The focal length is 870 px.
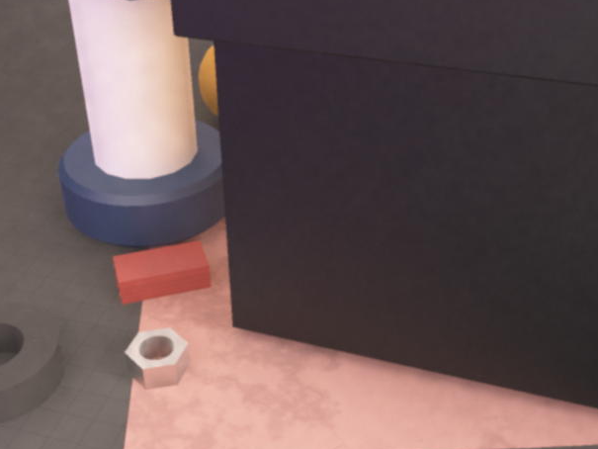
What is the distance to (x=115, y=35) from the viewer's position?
44.0 centimetres

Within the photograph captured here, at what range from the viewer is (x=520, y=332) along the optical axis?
37.0 cm

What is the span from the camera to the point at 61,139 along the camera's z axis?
600 mm

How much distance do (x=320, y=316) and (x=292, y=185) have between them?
7.0cm

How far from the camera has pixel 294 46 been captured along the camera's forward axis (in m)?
0.293

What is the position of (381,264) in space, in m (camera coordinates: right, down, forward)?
(0.035, 0.017, 0.374)

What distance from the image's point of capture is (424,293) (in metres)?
0.375

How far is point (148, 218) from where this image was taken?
47.8cm

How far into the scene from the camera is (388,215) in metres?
0.359

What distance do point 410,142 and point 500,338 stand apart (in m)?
0.099

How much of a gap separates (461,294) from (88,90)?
23.2 centimetres

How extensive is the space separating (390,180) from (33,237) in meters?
0.247

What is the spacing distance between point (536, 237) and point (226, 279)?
184 mm

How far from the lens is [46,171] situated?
56.4cm

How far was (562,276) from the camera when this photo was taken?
34.8 centimetres

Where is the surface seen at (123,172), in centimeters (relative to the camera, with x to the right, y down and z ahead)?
(-9.9, -2.9, 48.7)

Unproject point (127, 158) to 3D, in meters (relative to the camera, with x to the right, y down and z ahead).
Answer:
(-0.096, -0.037, 0.481)
